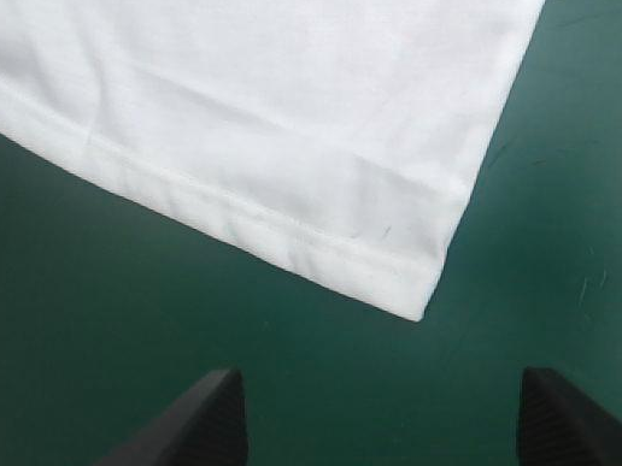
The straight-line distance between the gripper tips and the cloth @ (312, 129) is 0.140 meters.
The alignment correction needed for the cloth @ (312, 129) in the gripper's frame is 0.025 meters to the left and 0.037 meters up.
